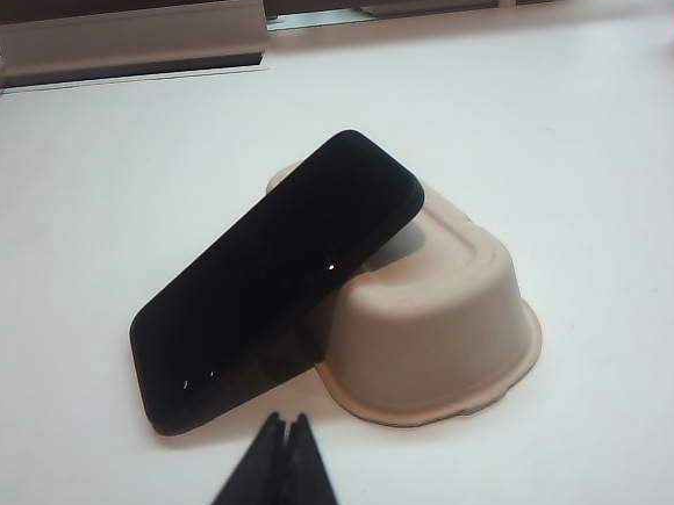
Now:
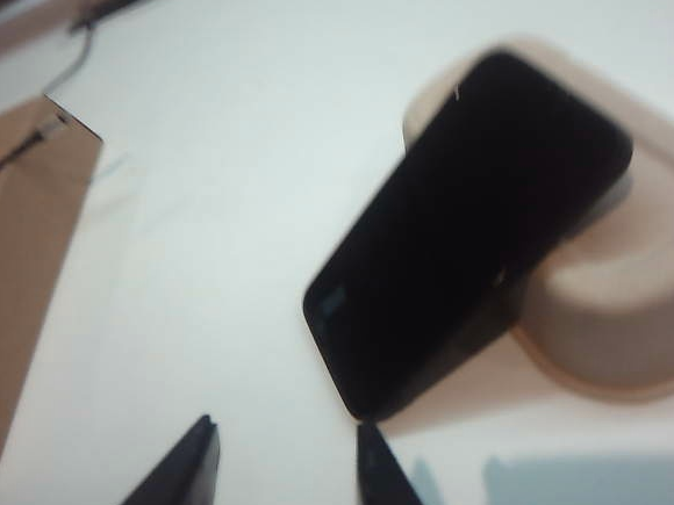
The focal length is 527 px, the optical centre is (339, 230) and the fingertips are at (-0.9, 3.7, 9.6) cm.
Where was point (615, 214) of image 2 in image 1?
[409, 257]
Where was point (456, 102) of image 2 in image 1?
[314, 158]
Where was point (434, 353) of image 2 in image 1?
[244, 351]
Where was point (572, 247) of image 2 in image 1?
[373, 274]
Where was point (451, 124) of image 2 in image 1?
[306, 173]
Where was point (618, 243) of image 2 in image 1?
[408, 274]
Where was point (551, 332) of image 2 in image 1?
[347, 349]
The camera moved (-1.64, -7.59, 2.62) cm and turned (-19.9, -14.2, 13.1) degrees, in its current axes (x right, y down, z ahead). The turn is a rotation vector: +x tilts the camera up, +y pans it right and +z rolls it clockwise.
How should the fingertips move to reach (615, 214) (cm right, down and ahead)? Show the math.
Match in image 1: (409, 257)
Lens distortion: small
Corrected for the turn = (409, 257) rotated by (19.9, 14.2, -13.1) degrees = (539, 30)
Parallax in y = 30 - 214 = -184 px
Pixels from centre = 30 - 230 = -200 px
Depth = (focal length * move down - pixels from centre * move ahead) / parallax = (527 * (-7.59) - (-200) * 2.62) / (-184) = (-3999.93 - (-524)) / (-184) = -3475.93 / (-184) = 18.9 cm
Right of the camera = (x - centre x) * depth / focal length = (615 - 339) * 18.9 / 527 = 9.9 cm
Down from the camera = (y - centre y) * depth / focal length = (214 - 230) * 18.9 / 527 = -0.6 cm
Offset = (right, down, depth) - fingertips = (9.9, -0.6, 18.9) - (-0.9, 3.7, 9.6) = (10.8, -4.3, 9.3) cm
Between the fingers? no
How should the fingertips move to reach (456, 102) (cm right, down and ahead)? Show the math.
Match in image 1: (314, 158)
Lens distortion: small
Corrected for the turn = (314, 158) rotated by (19.9, 14.2, -13.1) degrees = (410, -56)
Parallax in y = -56 - 102 = -158 px
Pixels from centre = -56 - 230 = -286 px
Depth = (focal length * move down - pixels from centre * move ahead) / parallax = (527 * (-7.59) - (-286) * 2.62) / (-158) = (-3999.93 - (-749.32)) / (-158) = -3250.61 / (-158) = 20.6 cm
Right of the camera = (x - centre x) * depth / focal length = (456 - 339) * 20.6 / 527 = 4.6 cm
Down from the camera = (y - centre y) * depth / focal length = (102 - 230) * 20.6 / 527 = -5.0 cm
Offset = (right, down, depth) - fingertips = (4.6, -5.0, 20.6) - (-0.9, 3.7, 9.6) = (5.5, -8.7, 11.0) cm
Between the fingers? no
